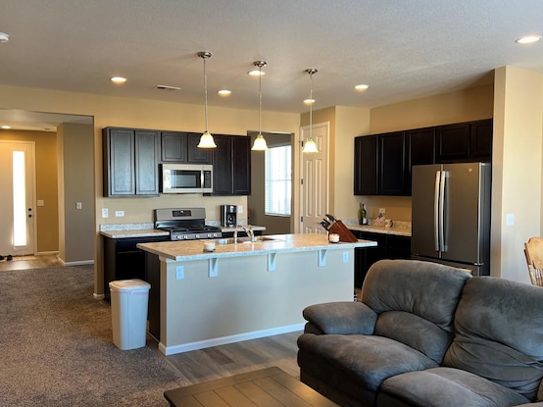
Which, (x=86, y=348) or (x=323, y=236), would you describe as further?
(x=323, y=236)

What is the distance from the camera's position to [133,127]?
6152 millimetres

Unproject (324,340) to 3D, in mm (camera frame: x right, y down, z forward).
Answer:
(358, 923, 3021)

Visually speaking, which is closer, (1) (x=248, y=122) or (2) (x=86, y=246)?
(1) (x=248, y=122)

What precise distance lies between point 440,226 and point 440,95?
79.5 inches

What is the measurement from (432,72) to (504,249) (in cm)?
204

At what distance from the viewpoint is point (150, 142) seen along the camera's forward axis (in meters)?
6.03

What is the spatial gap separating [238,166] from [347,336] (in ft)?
13.6

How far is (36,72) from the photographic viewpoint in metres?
4.64

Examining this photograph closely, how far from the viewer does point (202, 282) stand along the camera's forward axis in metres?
4.15

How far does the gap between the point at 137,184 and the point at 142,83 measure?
140cm

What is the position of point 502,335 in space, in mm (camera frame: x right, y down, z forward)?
(1298, 745, 2567)

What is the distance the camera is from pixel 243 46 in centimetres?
389

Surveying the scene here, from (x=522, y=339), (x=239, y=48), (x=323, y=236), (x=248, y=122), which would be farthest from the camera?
(x=248, y=122)

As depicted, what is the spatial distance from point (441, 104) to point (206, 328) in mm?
4303

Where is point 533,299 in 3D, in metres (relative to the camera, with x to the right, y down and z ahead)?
(1.45, 0.53, 2.53)

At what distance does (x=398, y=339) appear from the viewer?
10.1 feet

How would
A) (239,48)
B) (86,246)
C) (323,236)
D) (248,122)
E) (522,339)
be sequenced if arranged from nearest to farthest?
(522,339) < (239,48) < (323,236) < (248,122) < (86,246)

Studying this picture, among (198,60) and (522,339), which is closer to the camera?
(522,339)

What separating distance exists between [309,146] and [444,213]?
174 cm

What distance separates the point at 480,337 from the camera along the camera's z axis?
266cm

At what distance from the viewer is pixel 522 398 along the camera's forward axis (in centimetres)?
237

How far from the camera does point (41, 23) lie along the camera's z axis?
3258 mm
